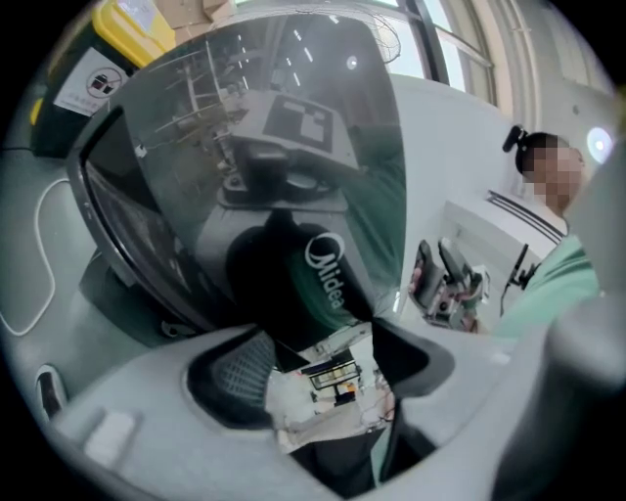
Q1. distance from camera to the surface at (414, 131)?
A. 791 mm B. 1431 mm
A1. A. 791 mm

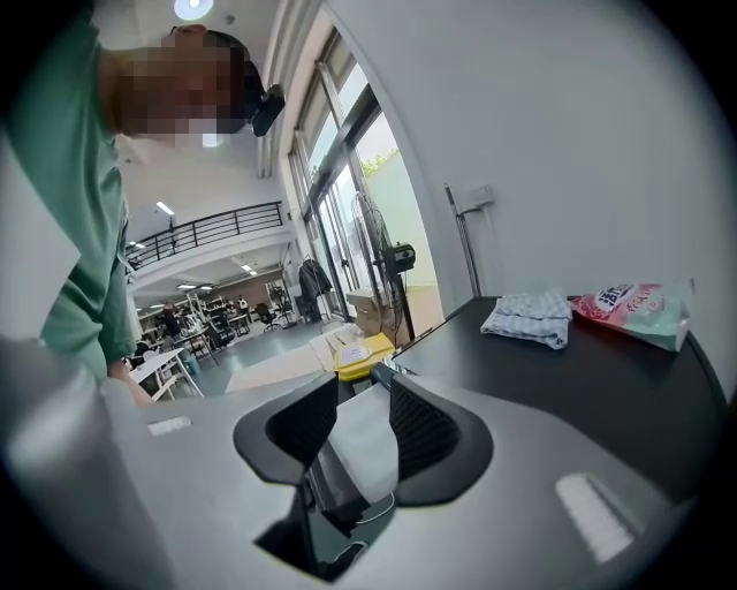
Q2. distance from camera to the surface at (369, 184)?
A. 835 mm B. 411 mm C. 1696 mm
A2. C. 1696 mm

